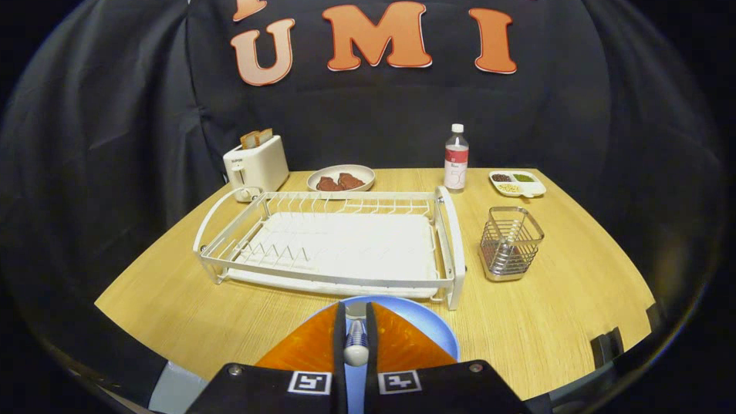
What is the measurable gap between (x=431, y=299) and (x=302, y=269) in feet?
0.69

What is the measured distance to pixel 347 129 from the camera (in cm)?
84.3

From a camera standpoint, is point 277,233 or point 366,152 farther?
point 366,152

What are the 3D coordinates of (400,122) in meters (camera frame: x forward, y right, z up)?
(0.805, 0.113, 0.324)

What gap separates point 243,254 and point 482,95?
860 millimetres

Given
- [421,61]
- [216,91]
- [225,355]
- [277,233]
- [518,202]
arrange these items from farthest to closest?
[216,91] → [421,61] → [518,202] → [277,233] → [225,355]

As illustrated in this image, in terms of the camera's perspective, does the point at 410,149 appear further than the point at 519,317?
Yes

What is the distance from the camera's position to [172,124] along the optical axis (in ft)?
2.38

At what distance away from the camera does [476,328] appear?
0.27 meters

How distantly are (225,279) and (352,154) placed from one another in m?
0.66

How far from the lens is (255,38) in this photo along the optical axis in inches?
25.93

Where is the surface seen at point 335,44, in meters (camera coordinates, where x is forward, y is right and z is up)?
(0.665, -0.097, 0.617)

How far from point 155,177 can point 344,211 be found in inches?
32.67

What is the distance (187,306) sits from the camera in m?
0.32

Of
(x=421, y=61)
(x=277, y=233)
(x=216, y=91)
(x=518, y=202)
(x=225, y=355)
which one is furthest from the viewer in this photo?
(x=216, y=91)

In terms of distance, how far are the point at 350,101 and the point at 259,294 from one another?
0.72 metres

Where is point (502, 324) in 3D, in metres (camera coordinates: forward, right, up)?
(0.262, 0.178, -0.175)

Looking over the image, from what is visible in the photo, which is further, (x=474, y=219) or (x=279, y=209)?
(x=279, y=209)

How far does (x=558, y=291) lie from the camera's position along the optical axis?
11.32 inches

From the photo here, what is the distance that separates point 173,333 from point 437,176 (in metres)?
0.78

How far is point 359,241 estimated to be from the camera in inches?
18.30

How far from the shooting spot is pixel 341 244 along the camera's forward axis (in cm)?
46.0

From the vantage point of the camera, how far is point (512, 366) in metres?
0.20
